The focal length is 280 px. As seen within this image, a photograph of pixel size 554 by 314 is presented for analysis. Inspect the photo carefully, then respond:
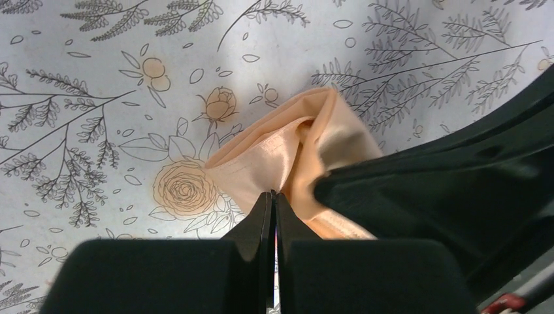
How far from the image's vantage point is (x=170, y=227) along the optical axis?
0.590ft

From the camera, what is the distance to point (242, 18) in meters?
0.14

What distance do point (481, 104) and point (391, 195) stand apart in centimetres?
13.2

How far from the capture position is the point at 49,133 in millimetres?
143

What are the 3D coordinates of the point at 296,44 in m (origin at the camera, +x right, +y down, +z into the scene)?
(0.010, -0.064, 0.156)

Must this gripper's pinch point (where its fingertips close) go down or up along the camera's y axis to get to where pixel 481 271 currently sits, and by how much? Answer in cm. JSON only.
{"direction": "down", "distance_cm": 2.7}

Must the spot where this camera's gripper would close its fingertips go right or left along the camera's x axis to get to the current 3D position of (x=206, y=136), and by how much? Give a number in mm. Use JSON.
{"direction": "left", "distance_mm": 40}

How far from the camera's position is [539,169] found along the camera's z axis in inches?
3.90

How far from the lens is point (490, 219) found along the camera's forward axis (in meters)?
0.11

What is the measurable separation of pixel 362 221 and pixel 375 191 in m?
0.02

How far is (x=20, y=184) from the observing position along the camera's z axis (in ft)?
0.49

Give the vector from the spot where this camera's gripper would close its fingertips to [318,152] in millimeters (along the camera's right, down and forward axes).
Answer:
(23, -23, -6)

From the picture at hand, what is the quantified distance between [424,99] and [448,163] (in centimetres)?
9.0

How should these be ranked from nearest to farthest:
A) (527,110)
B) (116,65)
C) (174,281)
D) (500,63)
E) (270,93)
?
(174,281)
(527,110)
(116,65)
(270,93)
(500,63)

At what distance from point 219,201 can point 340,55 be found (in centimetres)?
11.6

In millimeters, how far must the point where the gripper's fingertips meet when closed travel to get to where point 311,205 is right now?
22

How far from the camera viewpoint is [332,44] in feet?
0.53

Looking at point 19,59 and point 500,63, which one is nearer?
point 19,59

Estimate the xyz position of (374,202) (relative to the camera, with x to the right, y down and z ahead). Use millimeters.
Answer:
(47, 21, 138)

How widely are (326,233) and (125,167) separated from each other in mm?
121

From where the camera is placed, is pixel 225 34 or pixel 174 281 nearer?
pixel 174 281

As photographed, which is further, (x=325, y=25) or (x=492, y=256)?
(x=325, y=25)

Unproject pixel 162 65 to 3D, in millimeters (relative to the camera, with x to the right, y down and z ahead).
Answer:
(-60, -49, 144)

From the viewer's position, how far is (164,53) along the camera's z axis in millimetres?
142

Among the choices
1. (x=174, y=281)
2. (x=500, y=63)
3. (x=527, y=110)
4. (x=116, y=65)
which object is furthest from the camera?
(x=500, y=63)

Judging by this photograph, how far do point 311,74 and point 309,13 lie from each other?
0.03m

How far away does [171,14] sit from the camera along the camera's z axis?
5.36 inches
